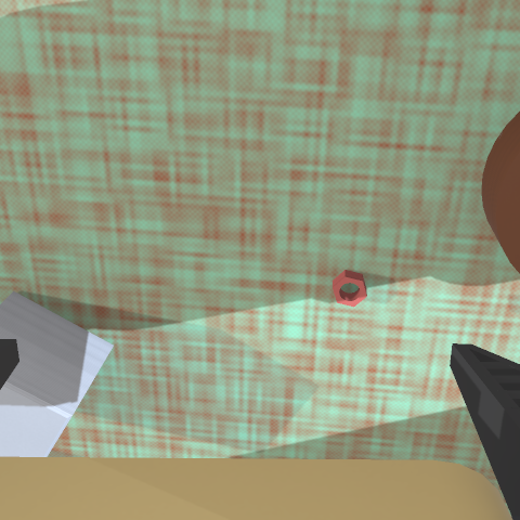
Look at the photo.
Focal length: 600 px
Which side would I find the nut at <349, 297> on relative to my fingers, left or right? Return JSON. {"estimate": "right"}
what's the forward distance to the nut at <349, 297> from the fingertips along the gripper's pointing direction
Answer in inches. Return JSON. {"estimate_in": 2.2}
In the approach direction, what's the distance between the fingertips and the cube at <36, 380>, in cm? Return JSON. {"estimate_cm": 3.8}
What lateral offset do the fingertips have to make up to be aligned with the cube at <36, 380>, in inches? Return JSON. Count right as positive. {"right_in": -2.5}
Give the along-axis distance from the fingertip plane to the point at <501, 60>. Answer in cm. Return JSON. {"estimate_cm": 4.5}
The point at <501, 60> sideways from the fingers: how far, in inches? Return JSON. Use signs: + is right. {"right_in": 2.7}
